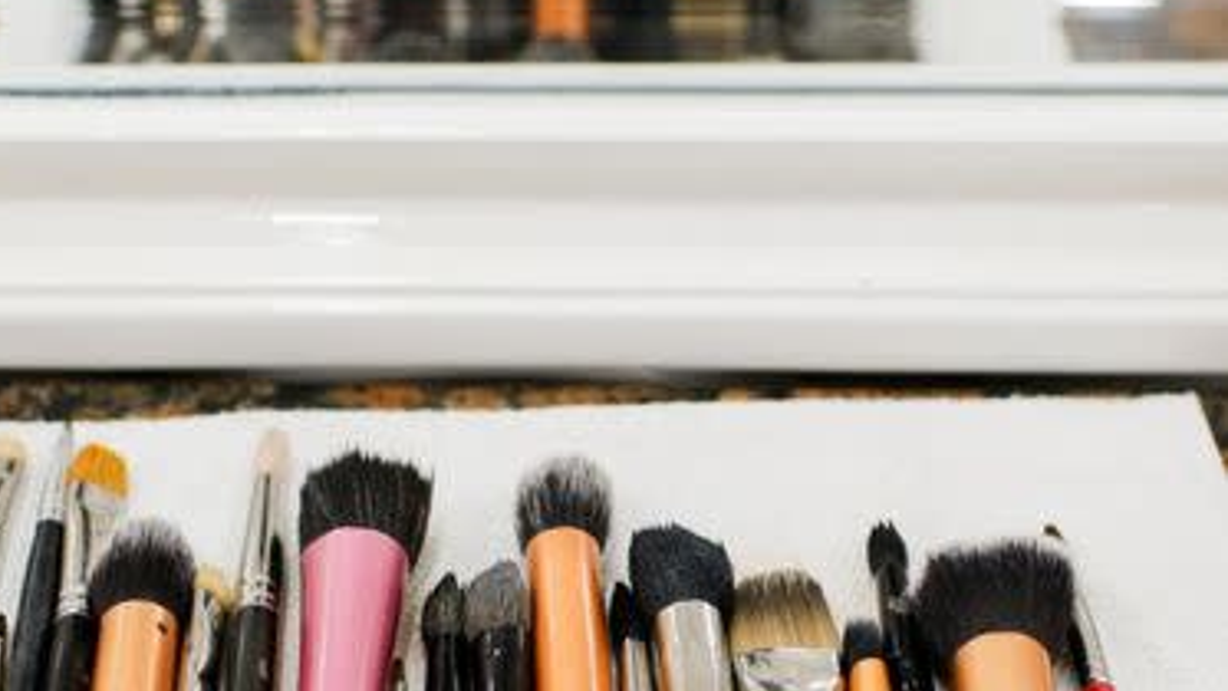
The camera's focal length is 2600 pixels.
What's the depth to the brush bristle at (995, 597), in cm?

72cm

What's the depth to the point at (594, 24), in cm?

90cm

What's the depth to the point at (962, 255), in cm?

79cm

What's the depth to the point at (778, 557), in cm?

74cm

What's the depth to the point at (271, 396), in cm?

80cm

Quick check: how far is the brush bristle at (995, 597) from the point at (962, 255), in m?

0.12m

